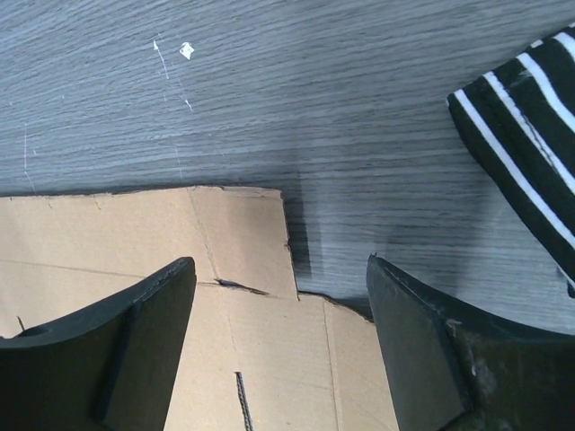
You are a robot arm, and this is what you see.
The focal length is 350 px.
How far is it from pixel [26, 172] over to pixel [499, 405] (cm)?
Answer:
30.6
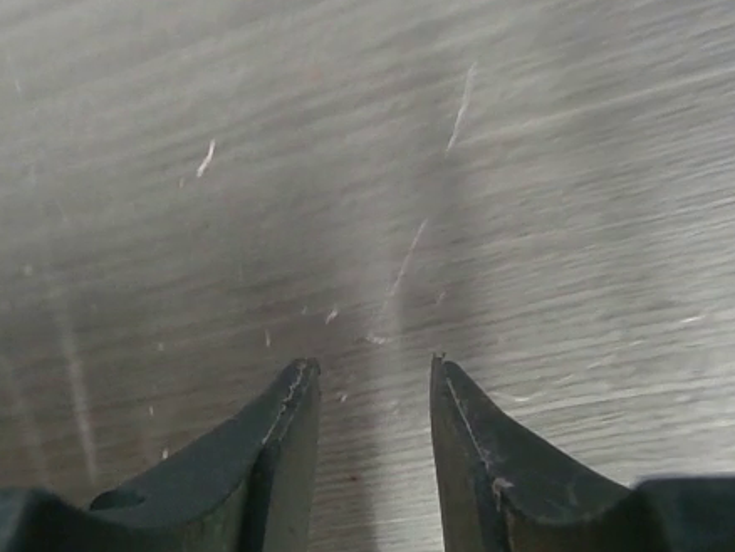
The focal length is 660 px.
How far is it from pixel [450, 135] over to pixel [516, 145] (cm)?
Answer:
2.1
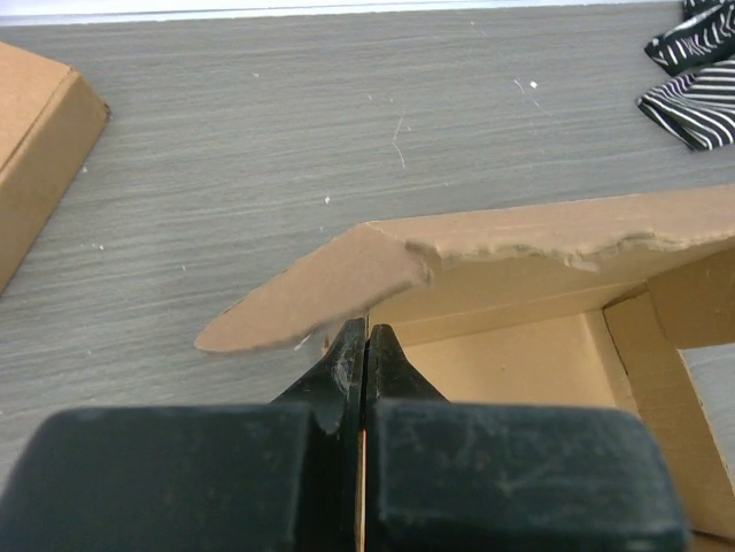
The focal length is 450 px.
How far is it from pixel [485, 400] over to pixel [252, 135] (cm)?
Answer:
30.2
